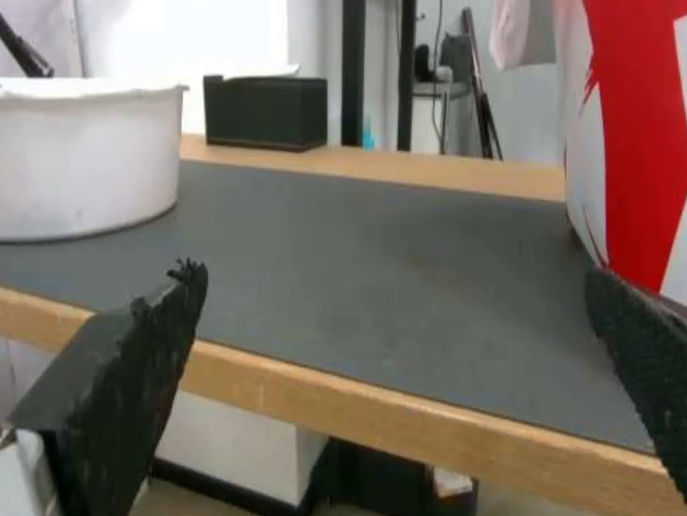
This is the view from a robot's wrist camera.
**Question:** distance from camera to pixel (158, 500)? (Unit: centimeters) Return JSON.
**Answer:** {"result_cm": 130.6}

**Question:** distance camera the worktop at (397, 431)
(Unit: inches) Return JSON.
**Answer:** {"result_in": 8.5}

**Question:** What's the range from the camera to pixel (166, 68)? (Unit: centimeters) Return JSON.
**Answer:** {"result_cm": 102.7}

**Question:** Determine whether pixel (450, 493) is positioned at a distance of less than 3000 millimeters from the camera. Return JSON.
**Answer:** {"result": true}

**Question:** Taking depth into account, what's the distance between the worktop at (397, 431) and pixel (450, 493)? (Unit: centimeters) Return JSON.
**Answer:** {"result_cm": 111.2}

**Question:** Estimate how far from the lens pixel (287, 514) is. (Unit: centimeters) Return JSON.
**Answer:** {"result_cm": 122.6}

